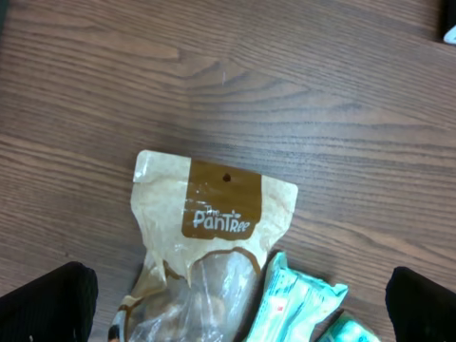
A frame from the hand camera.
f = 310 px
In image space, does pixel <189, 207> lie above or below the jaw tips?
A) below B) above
B) above
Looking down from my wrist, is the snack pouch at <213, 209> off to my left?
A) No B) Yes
B) Yes
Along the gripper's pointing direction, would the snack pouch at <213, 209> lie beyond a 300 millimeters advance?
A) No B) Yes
A) No
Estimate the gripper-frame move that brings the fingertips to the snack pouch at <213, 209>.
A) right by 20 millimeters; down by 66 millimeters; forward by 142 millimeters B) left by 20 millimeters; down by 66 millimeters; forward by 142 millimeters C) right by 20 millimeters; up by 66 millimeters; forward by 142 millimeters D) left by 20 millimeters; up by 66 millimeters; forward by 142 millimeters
B) left by 20 millimeters; down by 66 millimeters; forward by 142 millimeters
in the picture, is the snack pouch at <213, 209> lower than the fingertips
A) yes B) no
B) no
